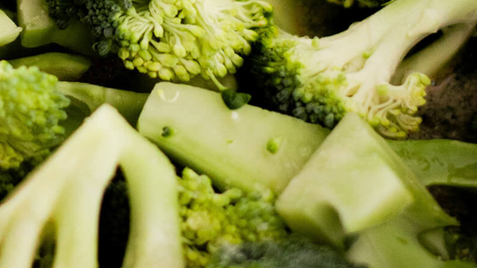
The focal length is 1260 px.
Question: open gripper how much for the chopped broccoli stem at (x=228, y=138)?
Answer: 0.5 inches

Question: Could you estimate how far the chopped broccoli stem at (x=228, y=138) is from the camera?
[A] 8.7 inches
[B] 19.1 inches
Answer: A

